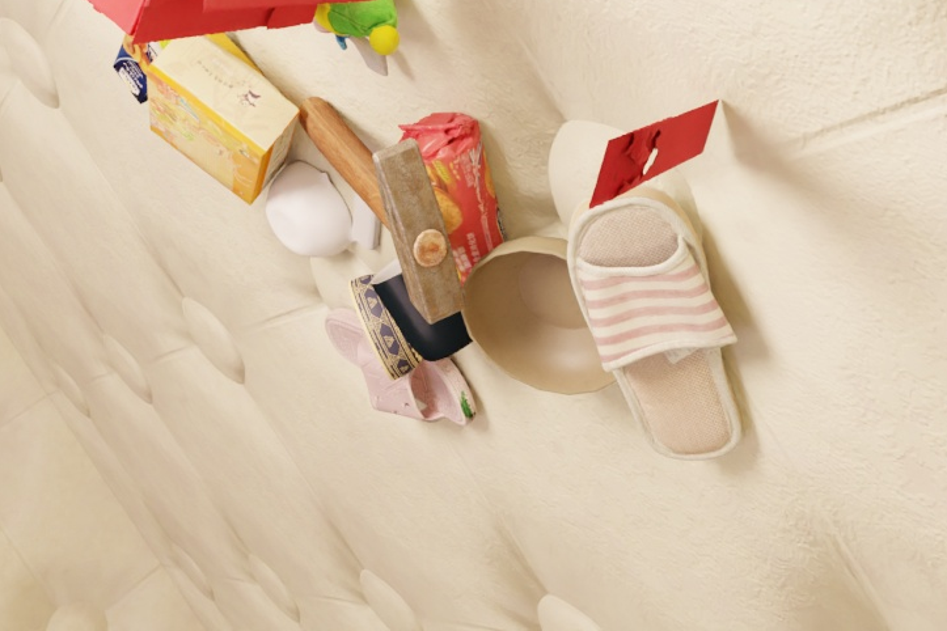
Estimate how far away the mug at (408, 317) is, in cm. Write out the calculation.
Endpoints: (392, 264), (455, 353)
True size ≈ 10.8 cm
Apparent size = √((455 - 392)² + (353 - 264)²) = 109 px
Focal length ≈ 1200 px
Depth = focal length · true size / apparent size = 1200 · 10.8 / 109 = 118.9 cm
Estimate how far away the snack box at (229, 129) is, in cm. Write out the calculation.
Endpoints: (144, 49), (285, 158)
True size ≈ 18.6 cm
Apparent size = √((285 - 144)² + (158 - 49)²) = 178 px
Depth = focal length · true size / apparent size = 1200 · 18.6 / 178 = 125.4 cm
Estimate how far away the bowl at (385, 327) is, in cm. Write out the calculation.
Endpoints: (351, 281), (408, 373)
True size ≈ 11.3 cm
Apparent size = √((408 - 351)² + (373 - 281)²) = 108 px
Depth = focal length · true size / apparent size = 1200 · 11.3 / 108 = 125.6 cm
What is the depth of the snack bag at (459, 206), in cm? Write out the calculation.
Endpoints: (432, 113), (491, 252)
True size ≈ 13.3 cm
Apparent size = √((491 - 432)² + (252 - 113)²) = 151 px
Depth = focal length · true size / apparent size = 1200 · 13.3 / 151 = 105.7 cm
